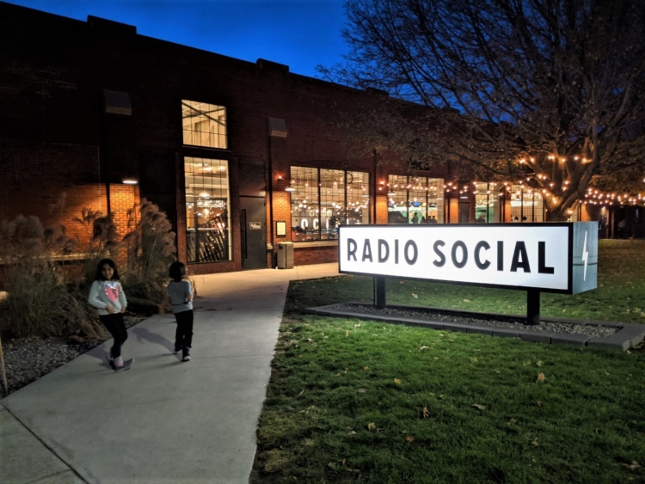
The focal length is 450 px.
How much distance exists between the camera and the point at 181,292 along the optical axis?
5.80m

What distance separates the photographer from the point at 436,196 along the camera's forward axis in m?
24.0

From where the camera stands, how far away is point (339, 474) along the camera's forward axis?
299cm

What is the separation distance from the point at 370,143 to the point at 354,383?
468 inches

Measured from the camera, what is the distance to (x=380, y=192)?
68.8 ft

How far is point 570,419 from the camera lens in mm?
3641

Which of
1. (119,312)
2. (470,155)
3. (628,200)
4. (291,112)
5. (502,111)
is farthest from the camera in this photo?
(628,200)

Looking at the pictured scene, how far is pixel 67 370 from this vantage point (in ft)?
17.7

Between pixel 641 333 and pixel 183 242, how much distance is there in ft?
42.8

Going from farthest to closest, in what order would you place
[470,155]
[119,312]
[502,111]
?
[470,155], [502,111], [119,312]

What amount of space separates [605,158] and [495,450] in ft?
41.9

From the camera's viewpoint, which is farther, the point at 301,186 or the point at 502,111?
the point at 301,186

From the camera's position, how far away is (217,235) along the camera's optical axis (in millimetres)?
16297

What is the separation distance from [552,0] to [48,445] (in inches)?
508

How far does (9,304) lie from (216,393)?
168 inches

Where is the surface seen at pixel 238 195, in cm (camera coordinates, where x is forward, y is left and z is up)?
(1656, 311, 172)

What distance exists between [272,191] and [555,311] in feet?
38.2

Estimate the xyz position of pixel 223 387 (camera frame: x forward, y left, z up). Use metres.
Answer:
(4.73, 1.05, -1.54)

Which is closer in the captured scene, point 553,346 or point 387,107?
point 553,346

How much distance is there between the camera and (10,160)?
12.3 m

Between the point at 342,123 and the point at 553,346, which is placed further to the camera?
the point at 342,123

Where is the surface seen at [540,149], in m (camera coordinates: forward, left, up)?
(13.48, -6.57, 2.80)

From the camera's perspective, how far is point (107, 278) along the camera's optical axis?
18.0 ft
